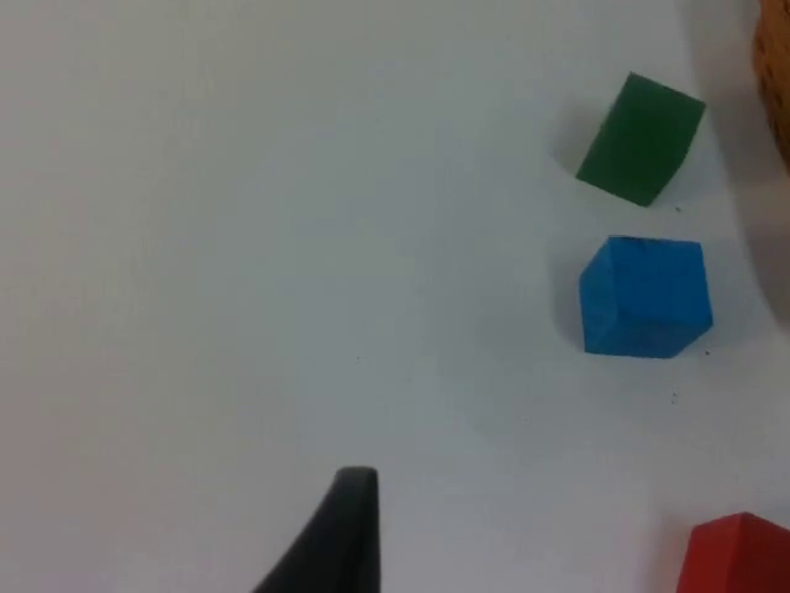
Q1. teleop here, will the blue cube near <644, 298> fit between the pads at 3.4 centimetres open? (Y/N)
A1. N

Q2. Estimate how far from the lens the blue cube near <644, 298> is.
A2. approximately 39.1 centimetres

